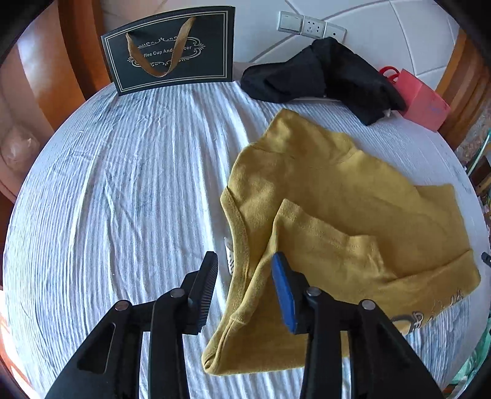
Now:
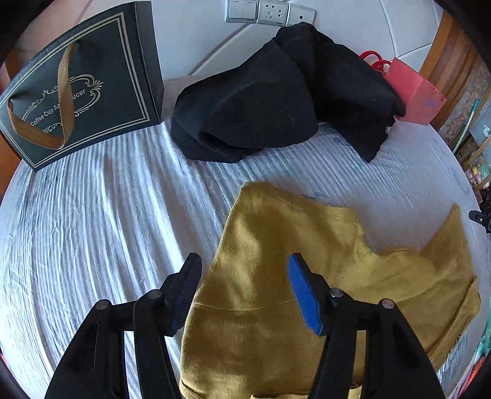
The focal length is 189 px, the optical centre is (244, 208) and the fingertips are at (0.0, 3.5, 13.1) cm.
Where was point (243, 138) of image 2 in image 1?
[286, 87]
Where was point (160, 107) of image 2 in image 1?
[232, 74]
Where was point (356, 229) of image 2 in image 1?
[350, 144]
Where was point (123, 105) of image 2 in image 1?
[212, 63]
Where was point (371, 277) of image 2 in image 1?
[360, 168]
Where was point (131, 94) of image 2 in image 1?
[220, 58]
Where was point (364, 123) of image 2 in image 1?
[365, 103]
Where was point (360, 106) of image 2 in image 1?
[356, 85]
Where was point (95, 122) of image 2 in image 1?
[188, 71]
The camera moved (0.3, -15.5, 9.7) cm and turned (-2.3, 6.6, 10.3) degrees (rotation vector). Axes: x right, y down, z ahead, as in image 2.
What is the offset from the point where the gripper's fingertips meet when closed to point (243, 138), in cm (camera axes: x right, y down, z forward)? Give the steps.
Match in image 1: (286, 87)
Lens distortion: too large to triangulate
Depth ≈ 15.5 cm
Right of the camera ≈ 0.0 cm
Down from the camera ≈ -6.0 cm
Offset = (right, down, depth) - fingertips = (0.0, -6.0, 15.5) - (0.0, 3.5, 13.1) = (0.0, -9.5, 2.4) cm
If I closed now, would that point be between the fingertips? no
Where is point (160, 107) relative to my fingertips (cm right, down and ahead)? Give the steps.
Match in image 1: (232, 74)
Lens distortion: too large to triangulate
Depth ≈ 22.5 cm
Right of the camera ≈ -12.1 cm
Down from the camera ≈ -14.6 cm
Offset = (right, down, depth) - fingertips = (-12.1, -14.6, 22.5) - (0.0, 3.5, 13.1) = (-12.1, -18.1, 9.4) cm
If I closed now, would that point be between the fingertips? no
